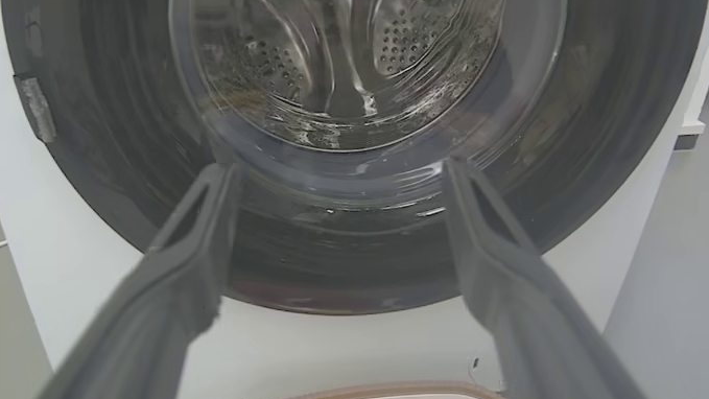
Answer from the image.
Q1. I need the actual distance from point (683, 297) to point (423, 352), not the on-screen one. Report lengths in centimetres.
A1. 52.8 centimetres

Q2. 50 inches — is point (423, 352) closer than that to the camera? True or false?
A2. true

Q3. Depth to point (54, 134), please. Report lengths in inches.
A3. 13.8 inches

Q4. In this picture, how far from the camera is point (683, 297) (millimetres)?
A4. 846 millimetres

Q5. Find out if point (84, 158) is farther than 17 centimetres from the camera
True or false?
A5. true

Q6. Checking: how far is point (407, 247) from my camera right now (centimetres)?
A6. 45.6 centimetres

